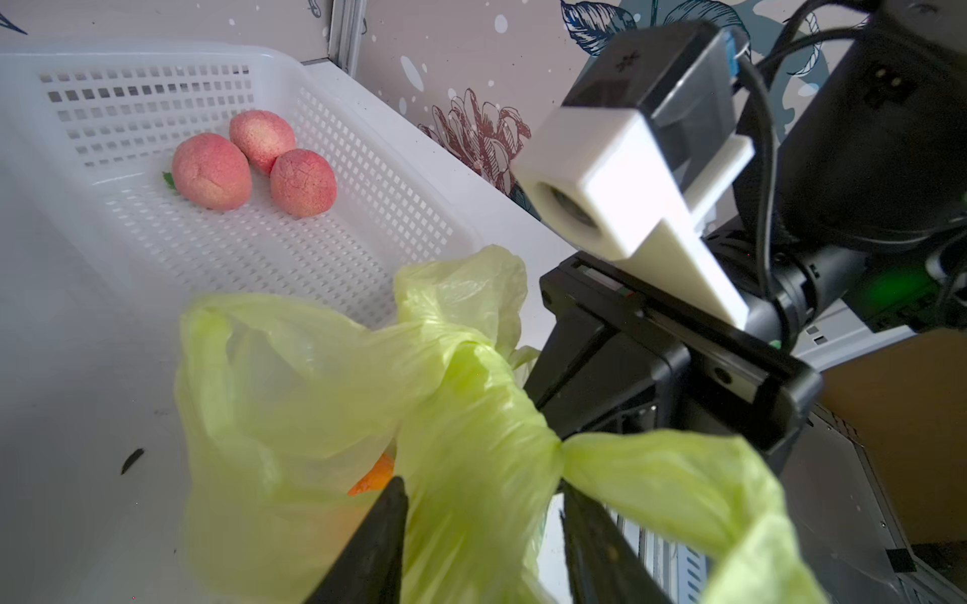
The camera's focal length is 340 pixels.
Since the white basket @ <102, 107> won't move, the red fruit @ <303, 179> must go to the left in the image to meet it.
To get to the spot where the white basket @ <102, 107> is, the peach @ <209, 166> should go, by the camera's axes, 8.0 centimeters left, 4.2 centimeters up and 1.9 centimeters back.
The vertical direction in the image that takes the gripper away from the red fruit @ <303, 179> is down.
